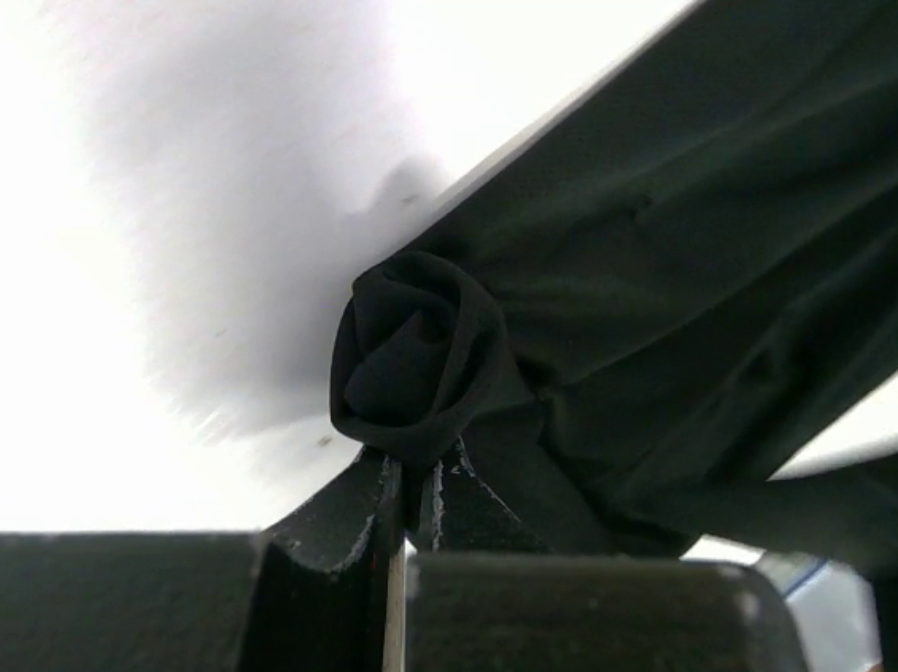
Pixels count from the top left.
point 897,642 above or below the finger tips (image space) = below
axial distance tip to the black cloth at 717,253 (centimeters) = 5
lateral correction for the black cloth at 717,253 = right
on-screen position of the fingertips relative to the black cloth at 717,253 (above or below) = below
